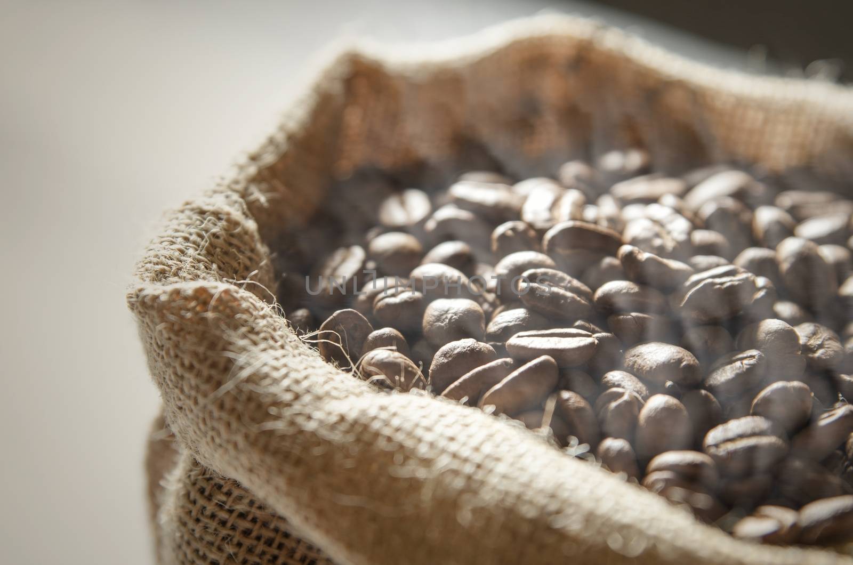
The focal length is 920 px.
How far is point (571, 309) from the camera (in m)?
0.121
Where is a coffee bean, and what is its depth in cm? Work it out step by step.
Position in the image: (553, 346)
Endpoints: (507, 345), (595, 346)
Span in pixels = sqrt((595 - 507)^2 + (346 - 345)^2) = 88 px
Actual span: about 1.1 cm
Distance from the camera = focal length * actual span / span in pixels = 920 * 1.1 / 88 = 11.5 cm
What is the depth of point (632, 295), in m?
0.122
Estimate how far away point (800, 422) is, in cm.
11.2
